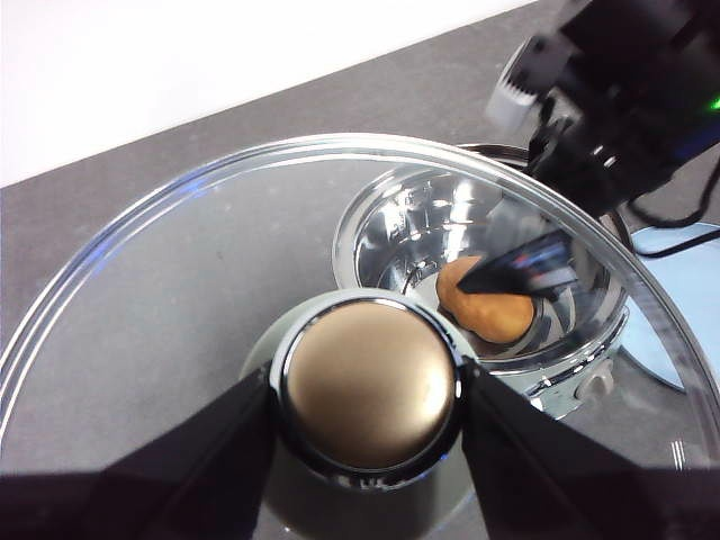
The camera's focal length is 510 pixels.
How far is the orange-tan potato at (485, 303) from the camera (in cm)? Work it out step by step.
Physical span ≈ 9.2 cm
Edge pixels: (442, 268), (522, 333)
Span in pixels = sqrt((522 - 442)^2 + (333 - 268)^2) = 103 px
Depth = focal length * physical span / span in pixels = 510 * 9.2 / 103 = 45.6 cm
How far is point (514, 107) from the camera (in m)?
0.313
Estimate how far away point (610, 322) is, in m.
0.371
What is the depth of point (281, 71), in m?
0.823
